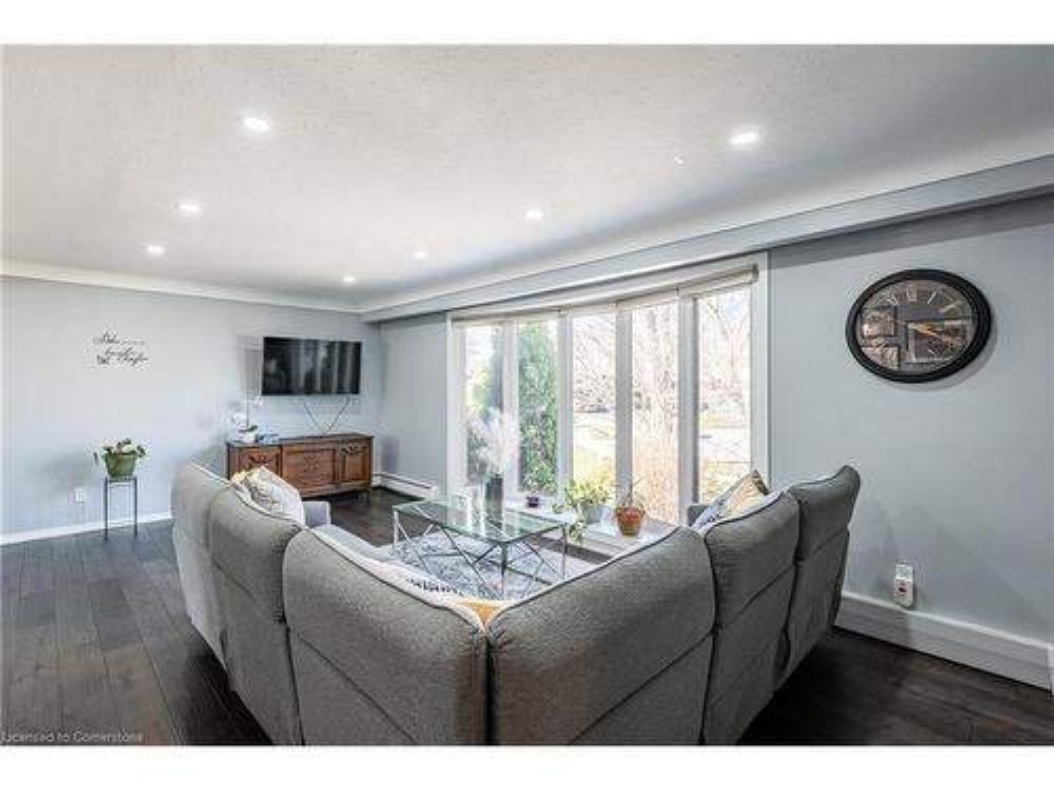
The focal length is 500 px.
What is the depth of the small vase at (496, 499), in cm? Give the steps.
Endpoints: (494, 473), (494, 519)
Real size ≈ 32.9 cm
Apparent size = 519 - 473 = 46 px
Distance from the camera = focal length * real size / apparent size = 500 * 32.9 / 46 = 357.6 cm
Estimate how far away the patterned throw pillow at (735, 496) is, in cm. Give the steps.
Endpoints: (690, 526), (764, 480)
Real size ≈ 40.7 cm
Apparent size = sqrt((764 - 690)^2 + (526 - 480)^2) = 87 px
Distance from the camera = focal length * real size / apparent size = 500 * 40.7 / 87 = 233.9 cm
